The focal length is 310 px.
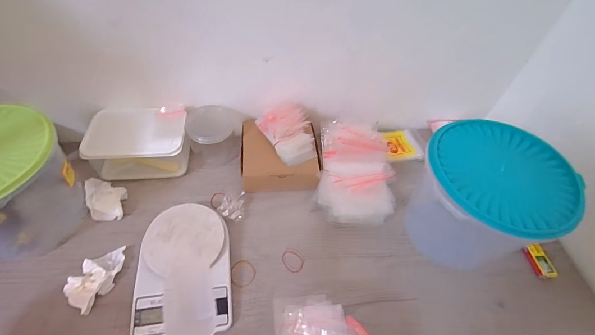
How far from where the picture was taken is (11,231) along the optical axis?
1.805 ft

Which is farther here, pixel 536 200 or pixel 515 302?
pixel 515 302

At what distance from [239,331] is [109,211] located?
1.075 feet

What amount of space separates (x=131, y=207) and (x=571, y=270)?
0.82 m

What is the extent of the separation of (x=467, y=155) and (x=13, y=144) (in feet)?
2.30

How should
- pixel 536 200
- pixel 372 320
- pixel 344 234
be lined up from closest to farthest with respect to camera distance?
1. pixel 536 200
2. pixel 372 320
3. pixel 344 234

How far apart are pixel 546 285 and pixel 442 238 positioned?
181 mm

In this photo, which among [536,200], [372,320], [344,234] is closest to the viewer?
[536,200]

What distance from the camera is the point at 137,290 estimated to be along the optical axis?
1.629ft

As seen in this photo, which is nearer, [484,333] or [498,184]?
[498,184]

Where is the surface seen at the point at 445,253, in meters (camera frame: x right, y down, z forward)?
(0.273, 0.159, 0.606)

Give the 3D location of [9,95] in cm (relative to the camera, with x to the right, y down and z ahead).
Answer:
(-59.4, -14.8, 60.7)

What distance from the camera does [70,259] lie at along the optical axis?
539 millimetres

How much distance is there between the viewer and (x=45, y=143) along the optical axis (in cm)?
45.0

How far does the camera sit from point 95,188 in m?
0.59

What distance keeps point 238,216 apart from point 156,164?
22.5 centimetres

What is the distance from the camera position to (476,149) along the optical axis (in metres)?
0.51

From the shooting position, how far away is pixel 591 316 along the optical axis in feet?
1.84

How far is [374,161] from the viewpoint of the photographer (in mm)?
637

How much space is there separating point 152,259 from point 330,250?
313 millimetres

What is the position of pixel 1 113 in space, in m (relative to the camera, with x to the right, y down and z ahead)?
(-0.486, -0.088, 0.485)

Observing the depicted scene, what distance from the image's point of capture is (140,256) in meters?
0.53

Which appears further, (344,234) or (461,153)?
(344,234)
